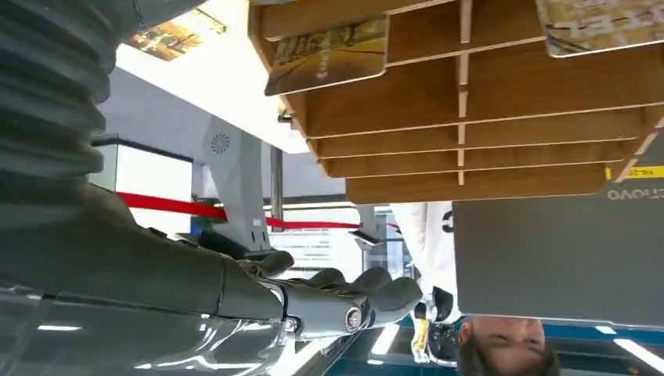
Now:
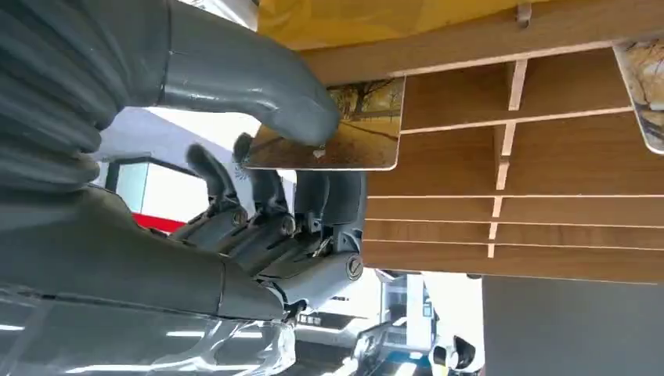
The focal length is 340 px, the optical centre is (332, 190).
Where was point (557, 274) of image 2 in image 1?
[516, 192]
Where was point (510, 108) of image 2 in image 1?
[463, 41]
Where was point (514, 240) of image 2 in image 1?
[479, 165]
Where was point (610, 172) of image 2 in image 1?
[549, 95]
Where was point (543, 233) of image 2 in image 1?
[502, 157]
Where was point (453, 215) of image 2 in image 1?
[426, 145]
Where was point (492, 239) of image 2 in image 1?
[460, 166]
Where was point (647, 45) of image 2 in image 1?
out of view
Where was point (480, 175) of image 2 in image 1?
[445, 107]
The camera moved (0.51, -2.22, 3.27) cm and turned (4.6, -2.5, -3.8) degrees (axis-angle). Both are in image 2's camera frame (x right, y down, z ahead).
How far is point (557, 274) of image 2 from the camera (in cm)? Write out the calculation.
Same point in image 1: (516, 192)
Lens distortion: small
Without the rotation = (516, 192) rotated by (-4.6, 2.5, 3.8) degrees = (535, 233)
Disparity in y = 233 − 274 = -41 px
Pixels from centre = 233 − 190 = 43 px
Depth = (focal length × move down − pixels from centre × move ahead) ÷ disparity = (340 × (-2.22) − 43 × 3.27) ÷ (-41) = (-754.8 − 140.61) ÷ (-41) = -895.41 ÷ (-41) = 21.8 cm
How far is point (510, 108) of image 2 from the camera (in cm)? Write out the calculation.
Same point in image 1: (463, 41)
Lens distortion: small
Without the rotation = (463, 41) rotated by (-4.6, 2.5, 3.8) degrees = (485, 79)
Disparity in y = 79 − 108 = -29 px
Pixels from centre = 79 − 190 = -111 px
Depth = (focal length × move down − pixels from centre × move ahead) ÷ disparity = (340 × (-2.22) − (-111) × 3.27) ÷ (-29) = (-754.8 − (-362.97)) ÷ (-29) = -391.83 ÷ (-29) = 13.5 cm
